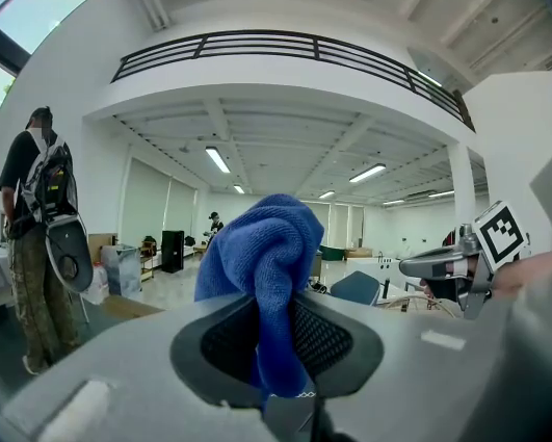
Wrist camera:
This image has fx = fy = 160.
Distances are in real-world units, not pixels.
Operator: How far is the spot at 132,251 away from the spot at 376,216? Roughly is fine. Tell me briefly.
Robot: Looks like 777 cm.
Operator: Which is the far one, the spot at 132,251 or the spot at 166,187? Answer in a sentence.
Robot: That's the spot at 166,187.
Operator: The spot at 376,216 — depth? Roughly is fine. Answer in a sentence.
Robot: Its depth is about 604 cm.
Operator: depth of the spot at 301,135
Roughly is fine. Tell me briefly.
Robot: 237 cm from the camera.
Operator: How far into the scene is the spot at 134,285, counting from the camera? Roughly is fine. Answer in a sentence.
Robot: It's 199 cm away.
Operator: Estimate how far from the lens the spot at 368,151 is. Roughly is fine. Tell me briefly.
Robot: About 260 cm.
